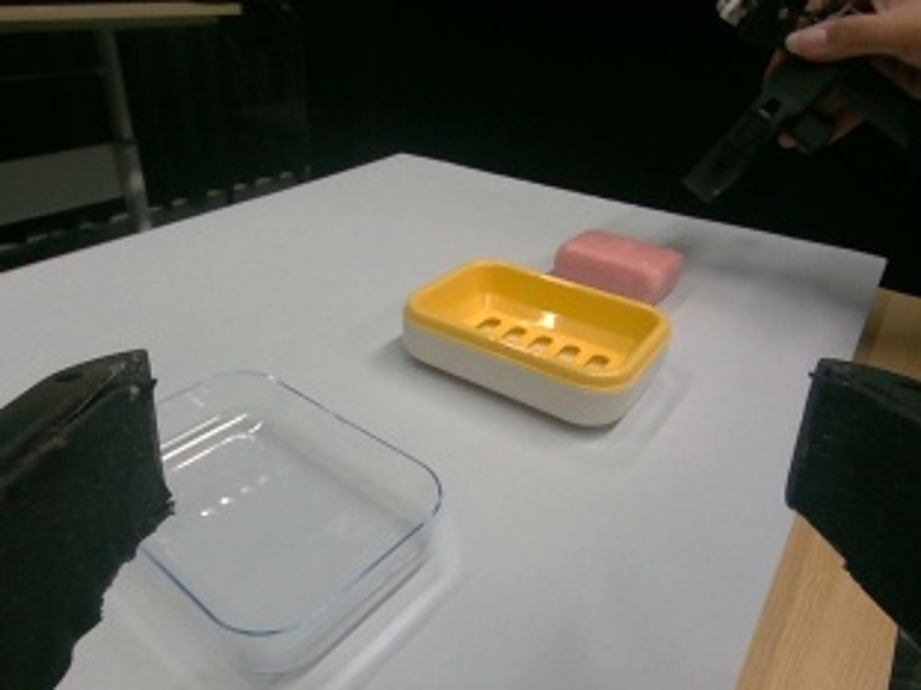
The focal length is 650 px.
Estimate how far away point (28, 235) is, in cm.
208.1
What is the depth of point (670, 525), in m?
0.27
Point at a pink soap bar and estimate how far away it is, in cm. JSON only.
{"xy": [611, 262], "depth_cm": 41.7}
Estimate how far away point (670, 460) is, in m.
0.30
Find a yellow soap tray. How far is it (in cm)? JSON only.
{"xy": [525, 350], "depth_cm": 31.3}
